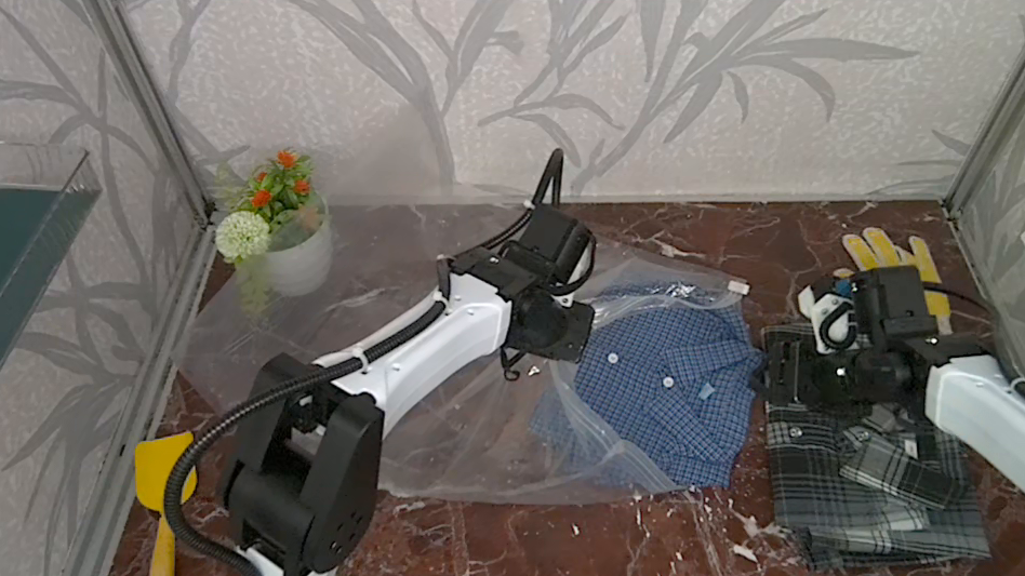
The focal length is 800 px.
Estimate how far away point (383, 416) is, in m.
0.517
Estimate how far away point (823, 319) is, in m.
0.839
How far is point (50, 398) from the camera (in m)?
0.914
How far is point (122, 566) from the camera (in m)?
0.876
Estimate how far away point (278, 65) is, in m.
1.081
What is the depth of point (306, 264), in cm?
104.5
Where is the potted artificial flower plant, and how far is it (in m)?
(280, 240), 1.007 m
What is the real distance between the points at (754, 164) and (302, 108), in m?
0.679
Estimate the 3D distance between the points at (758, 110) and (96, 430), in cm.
98.9
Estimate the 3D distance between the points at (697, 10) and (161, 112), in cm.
74.3
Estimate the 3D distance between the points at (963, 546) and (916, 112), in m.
0.607
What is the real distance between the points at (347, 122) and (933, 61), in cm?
82.5
